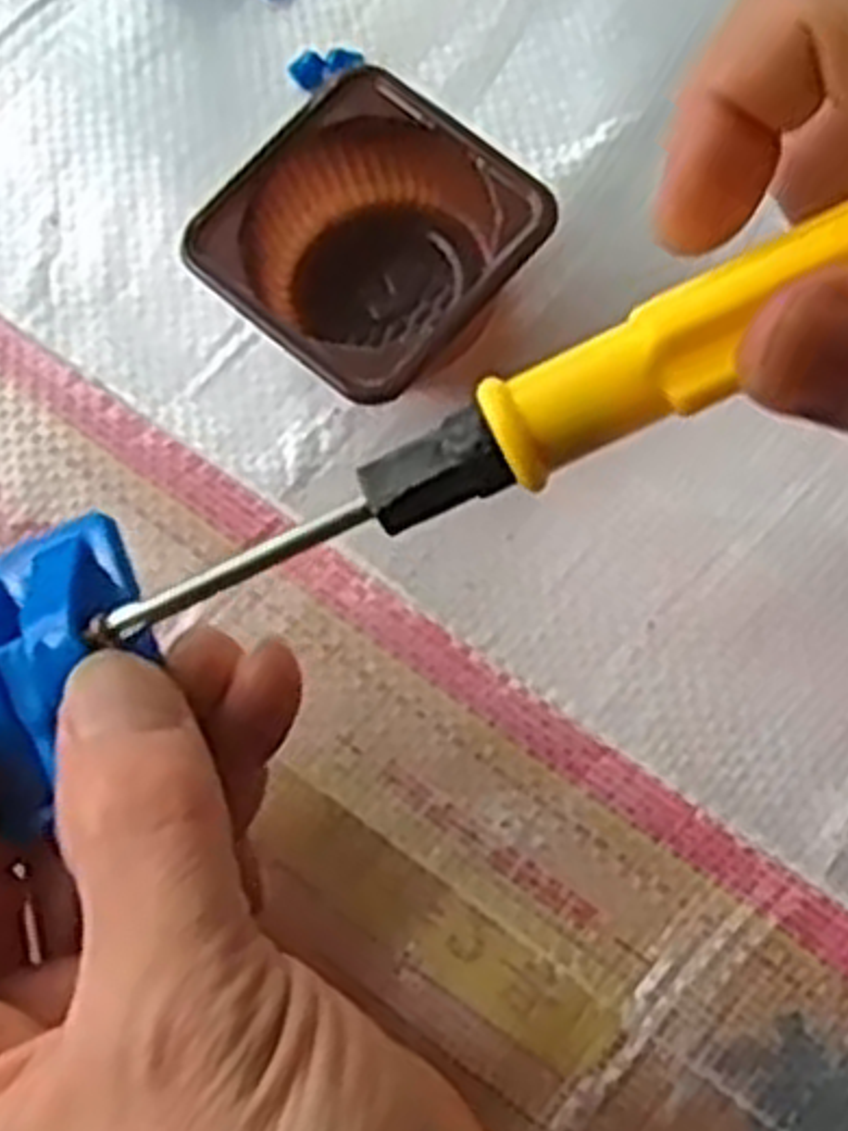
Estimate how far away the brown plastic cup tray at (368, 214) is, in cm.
28.9
